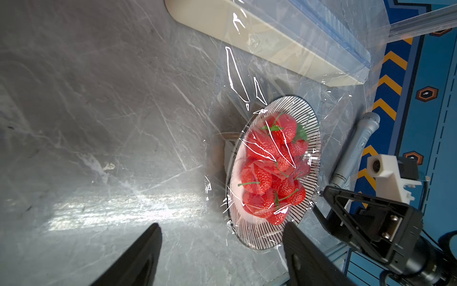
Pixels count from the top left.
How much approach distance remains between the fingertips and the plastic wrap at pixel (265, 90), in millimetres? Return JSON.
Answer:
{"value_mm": 178}
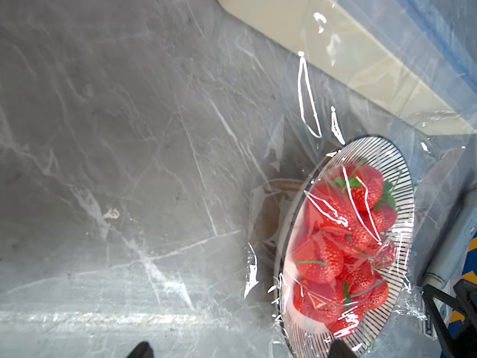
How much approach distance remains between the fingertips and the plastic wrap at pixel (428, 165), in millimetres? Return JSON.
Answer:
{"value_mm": 301}
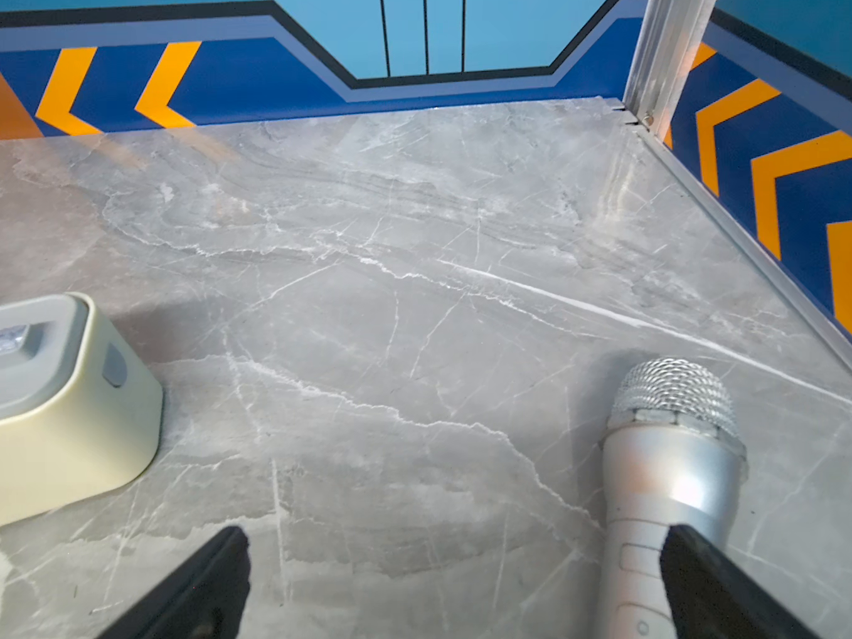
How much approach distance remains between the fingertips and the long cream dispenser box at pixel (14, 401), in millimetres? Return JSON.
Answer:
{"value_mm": 44}
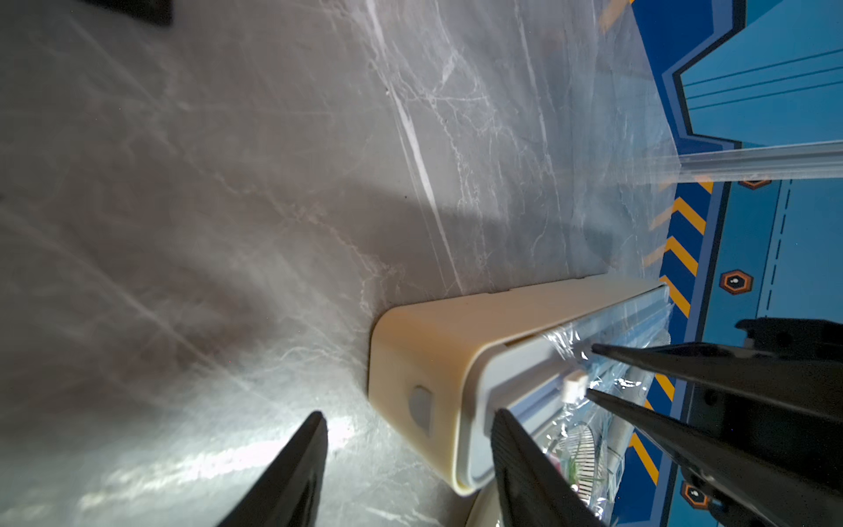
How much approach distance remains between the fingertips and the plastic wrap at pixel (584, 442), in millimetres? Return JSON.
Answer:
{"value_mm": 104}
